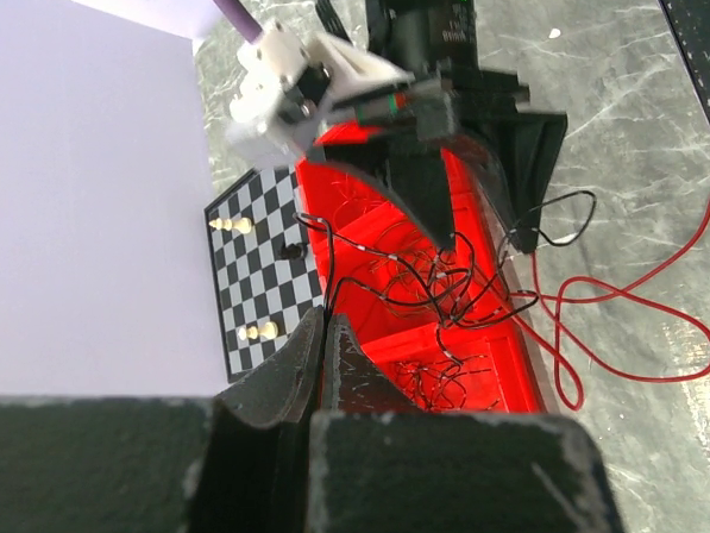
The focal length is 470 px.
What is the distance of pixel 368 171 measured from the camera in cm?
27.7

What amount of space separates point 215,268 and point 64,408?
0.81 m

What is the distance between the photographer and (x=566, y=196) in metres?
0.40

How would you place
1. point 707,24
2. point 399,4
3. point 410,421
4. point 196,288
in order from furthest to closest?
point 196,288 > point 707,24 > point 399,4 > point 410,421

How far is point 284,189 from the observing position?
2.169 ft

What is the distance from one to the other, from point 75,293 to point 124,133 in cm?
29.2

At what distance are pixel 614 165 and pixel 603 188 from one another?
0.74 inches

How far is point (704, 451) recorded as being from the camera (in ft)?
1.08

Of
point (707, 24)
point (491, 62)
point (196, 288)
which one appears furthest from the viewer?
point (196, 288)

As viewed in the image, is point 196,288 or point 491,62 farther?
point 196,288

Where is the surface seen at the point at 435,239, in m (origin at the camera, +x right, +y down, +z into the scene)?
(0.054, -0.018, 0.311)

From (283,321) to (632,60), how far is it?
1.644ft

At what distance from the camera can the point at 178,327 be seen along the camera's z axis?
0.76 m

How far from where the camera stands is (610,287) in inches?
14.66

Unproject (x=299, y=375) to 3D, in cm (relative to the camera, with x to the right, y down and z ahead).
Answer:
(-1.1, 2.2, 9.3)

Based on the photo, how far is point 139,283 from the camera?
73.8 centimetres

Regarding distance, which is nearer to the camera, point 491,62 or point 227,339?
point 491,62

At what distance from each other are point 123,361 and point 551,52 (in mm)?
678

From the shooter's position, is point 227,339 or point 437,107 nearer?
point 437,107

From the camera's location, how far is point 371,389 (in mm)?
86

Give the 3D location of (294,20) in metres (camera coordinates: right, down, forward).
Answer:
(-0.089, -0.360, 0.678)

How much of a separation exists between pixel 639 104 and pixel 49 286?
0.73 metres

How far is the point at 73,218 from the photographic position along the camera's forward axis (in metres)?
0.70
